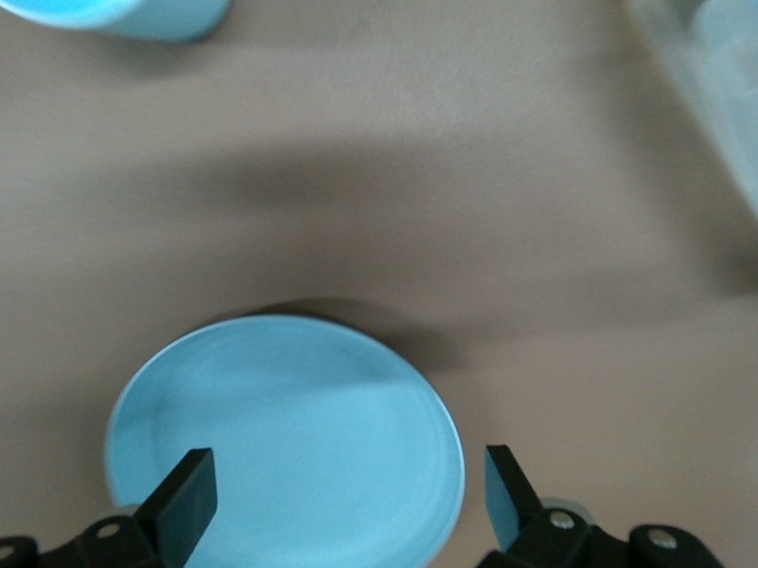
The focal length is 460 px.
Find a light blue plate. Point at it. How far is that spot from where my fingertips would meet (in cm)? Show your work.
Where the fingertips would meet: at (351, 452), depth ≈ 16.4 cm
Light blue plate: at (335, 443), depth ≈ 27.0 cm
Ahead = object depth − fingertip depth = 27.0 − 16.4 = 10.6 cm
Right of the fingertips ≈ -1.6 cm
Down from the fingertips ≈ 3.3 cm
Total distance = √(ahead² + right² + down²) = √(10.6² + (-1.6)² + 3.3²) = 11.2 cm
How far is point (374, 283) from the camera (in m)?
0.246
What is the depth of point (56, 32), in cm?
20.9
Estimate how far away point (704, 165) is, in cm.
22.5
